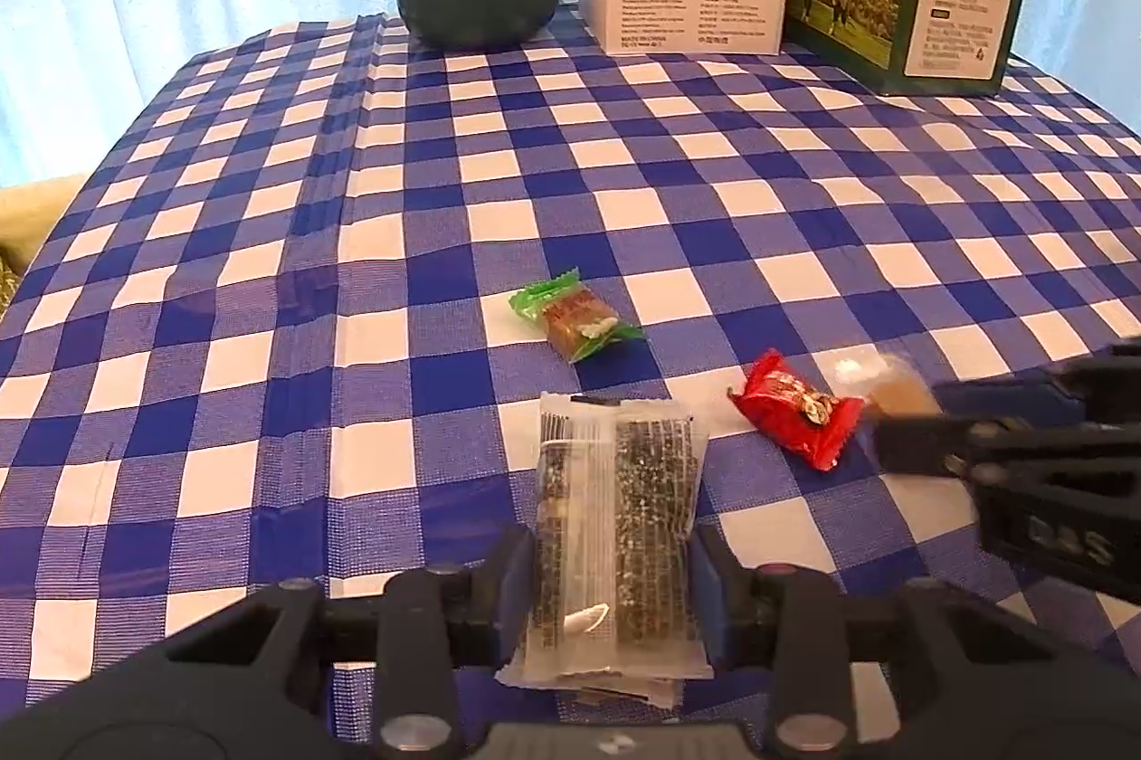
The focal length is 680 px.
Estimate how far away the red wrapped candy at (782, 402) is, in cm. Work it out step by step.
Actual span ≈ 3.8 cm
Edge pixels: (745, 382), (848, 440)
Apparent span = √((848 - 745)² + (440 - 382)²) = 118 px
Distance from the camera = focal length · actual span / apparent span = 680 · 3.8 / 118 = 21.9 cm
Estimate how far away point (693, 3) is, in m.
0.42
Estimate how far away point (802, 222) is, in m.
0.30
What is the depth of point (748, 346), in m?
0.24
